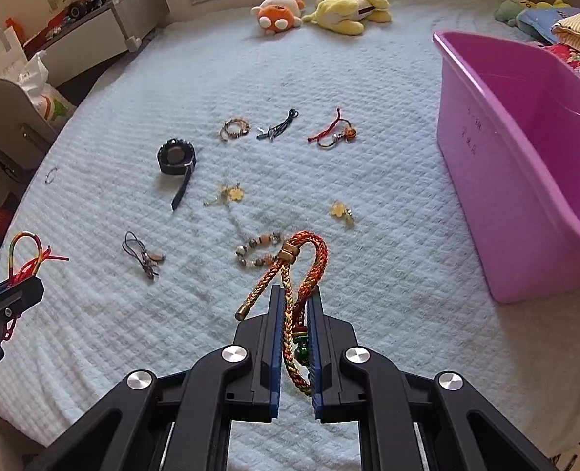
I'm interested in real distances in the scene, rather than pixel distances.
How far does the spot at (35, 228) sit from the spot at (258, 377)?
Answer:
27.9 in
How far does the spot at (137, 169) sit from the spot at (516, 189)?
Answer:
23.3 in
How far does the spot at (220, 182) sit from the spot at (105, 81)?
Answer:
31.5 in
What's the camera's distance to the spot at (105, 81)?
Answer:
32.1 in
Say the depth of the spot at (516, 189).
Answer:
8.3 in
Which is nearer in depth, the spot at (485, 194) or the spot at (258, 377)?
Answer:
The spot at (258, 377)
Say the depth of the spot at (220, 182).
Answer:
18.1 in
is the spot at (35, 228) further away than 8 in from cam
Write 1 for yes and 0 for no.
Answer:
1
